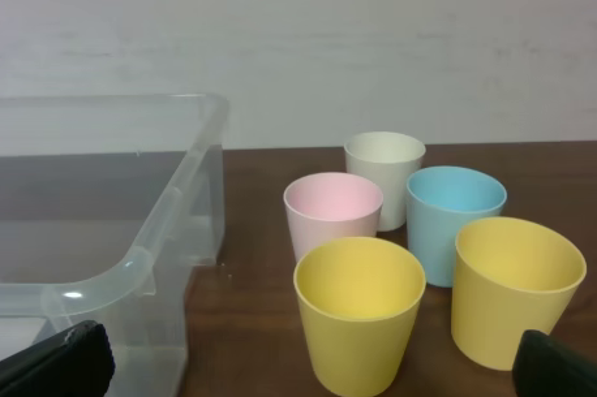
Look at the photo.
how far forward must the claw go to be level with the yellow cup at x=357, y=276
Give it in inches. 6.6 in
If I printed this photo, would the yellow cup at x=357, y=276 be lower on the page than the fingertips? No
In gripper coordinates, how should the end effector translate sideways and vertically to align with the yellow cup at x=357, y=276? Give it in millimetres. Right by 33 mm, down by 88 mm
